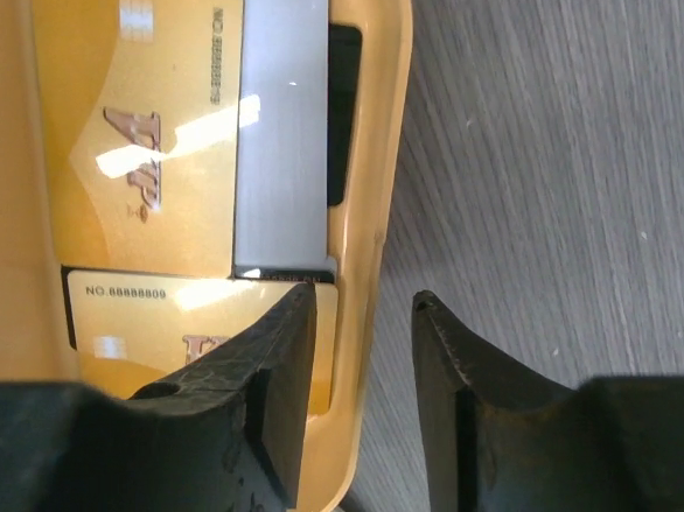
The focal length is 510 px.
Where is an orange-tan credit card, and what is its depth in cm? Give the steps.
Position in the image: (135, 33)
Edges: (42, 115), (236, 123)
Span in the image = sqrt((236 - 42)**2 + (123 - 115)**2) = 194 px
Real span ~ 5.3 cm
Distance from the camera = focal length * real span / span in the image = 510 * 5.3 / 194 = 13.9 cm
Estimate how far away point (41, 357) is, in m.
0.153
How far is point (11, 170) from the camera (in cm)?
13.3
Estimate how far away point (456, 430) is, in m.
0.075
